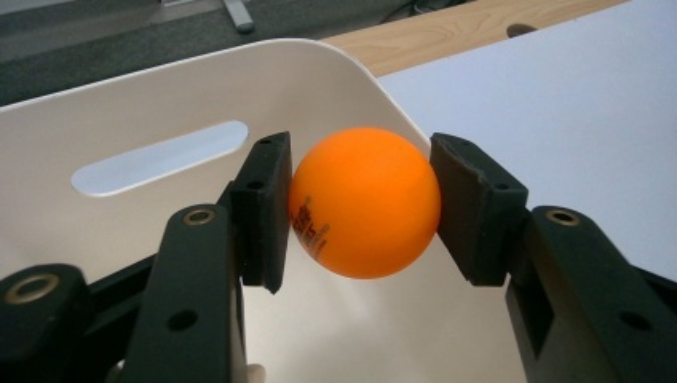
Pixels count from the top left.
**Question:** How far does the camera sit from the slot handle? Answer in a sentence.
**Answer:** It's roughly 28.5cm from the lens.

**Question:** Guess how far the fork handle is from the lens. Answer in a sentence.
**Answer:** This photo doesn't show any fork handle.

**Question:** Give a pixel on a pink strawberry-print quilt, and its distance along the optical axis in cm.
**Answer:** I'd need a view that shows the pink strawberry-print quilt, and this one doesn't.

